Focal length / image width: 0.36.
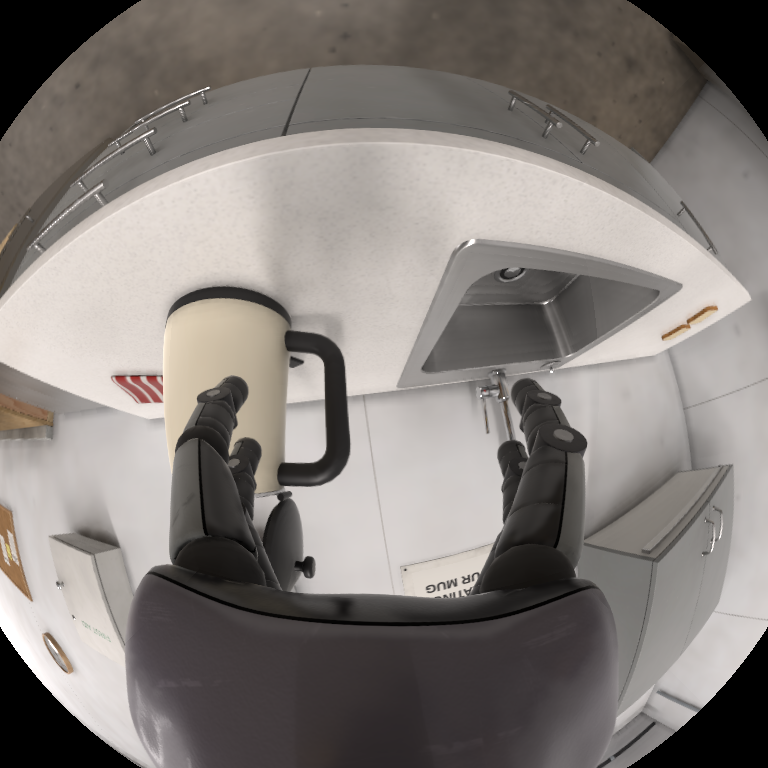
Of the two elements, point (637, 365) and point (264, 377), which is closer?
point (264, 377)

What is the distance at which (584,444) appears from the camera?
2.63 inches

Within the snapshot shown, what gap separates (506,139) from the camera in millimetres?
223

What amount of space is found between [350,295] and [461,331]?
42.7 centimetres

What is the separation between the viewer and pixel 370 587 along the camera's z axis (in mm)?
571

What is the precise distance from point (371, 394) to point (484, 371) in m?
0.299

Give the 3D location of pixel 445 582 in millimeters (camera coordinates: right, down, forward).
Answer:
(163, 527, 583)

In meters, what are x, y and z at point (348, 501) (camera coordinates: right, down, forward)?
(-0.088, 0.292, 0.636)

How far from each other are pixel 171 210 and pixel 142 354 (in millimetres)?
280

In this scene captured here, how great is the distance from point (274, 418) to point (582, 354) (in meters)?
0.812

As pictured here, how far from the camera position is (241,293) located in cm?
22.9

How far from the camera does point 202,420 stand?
79 mm

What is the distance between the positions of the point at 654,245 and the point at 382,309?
388 millimetres

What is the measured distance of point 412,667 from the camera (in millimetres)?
17

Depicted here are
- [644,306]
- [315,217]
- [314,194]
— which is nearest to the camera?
[314,194]

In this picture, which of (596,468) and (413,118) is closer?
(413,118)

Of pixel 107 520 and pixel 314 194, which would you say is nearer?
pixel 314 194

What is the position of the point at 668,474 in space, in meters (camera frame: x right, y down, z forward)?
(1.292, 0.411, 0.708)

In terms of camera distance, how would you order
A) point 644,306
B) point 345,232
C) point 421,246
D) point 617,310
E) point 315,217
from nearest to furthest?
point 315,217 → point 345,232 → point 421,246 → point 644,306 → point 617,310

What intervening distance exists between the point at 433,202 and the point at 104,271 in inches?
11.75

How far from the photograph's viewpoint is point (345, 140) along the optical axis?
121 millimetres

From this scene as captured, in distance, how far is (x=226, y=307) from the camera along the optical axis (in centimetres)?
21.8

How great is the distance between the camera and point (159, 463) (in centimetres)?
60.6
